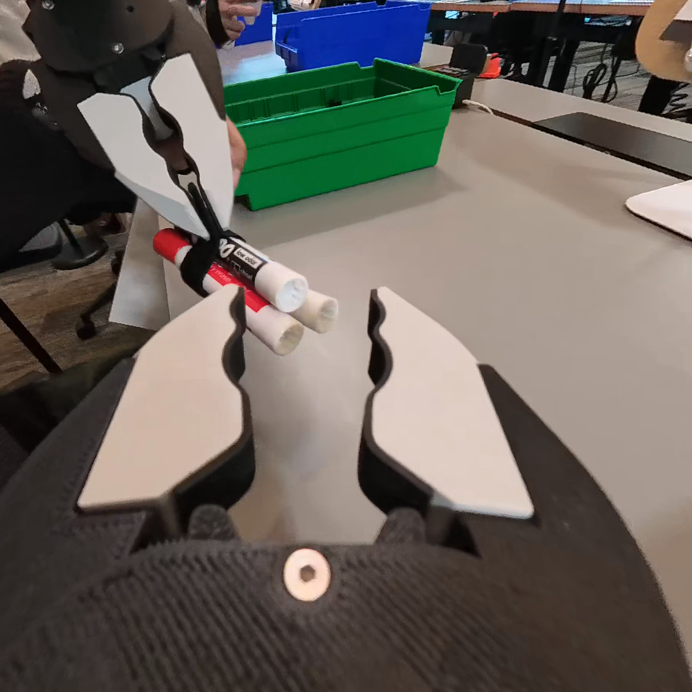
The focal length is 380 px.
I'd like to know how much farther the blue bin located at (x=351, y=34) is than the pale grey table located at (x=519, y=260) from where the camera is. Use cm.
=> 34.7 centimetres
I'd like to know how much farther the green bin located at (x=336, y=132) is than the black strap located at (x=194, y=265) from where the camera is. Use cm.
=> 21.8 centimetres
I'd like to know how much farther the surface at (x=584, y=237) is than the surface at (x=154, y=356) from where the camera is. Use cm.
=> 29.8 centimetres
